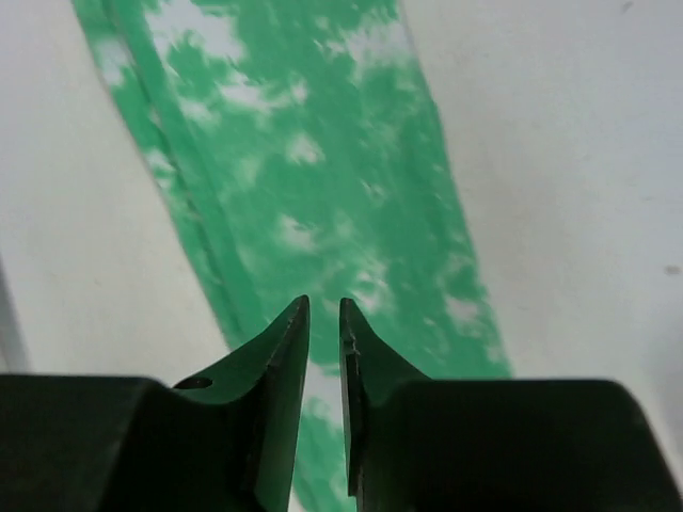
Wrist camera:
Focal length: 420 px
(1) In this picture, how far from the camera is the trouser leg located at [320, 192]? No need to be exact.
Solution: 12 in from the camera.
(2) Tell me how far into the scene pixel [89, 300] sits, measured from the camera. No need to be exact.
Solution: About 13 in from the camera.
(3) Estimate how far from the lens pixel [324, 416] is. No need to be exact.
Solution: Looks like 12 in.
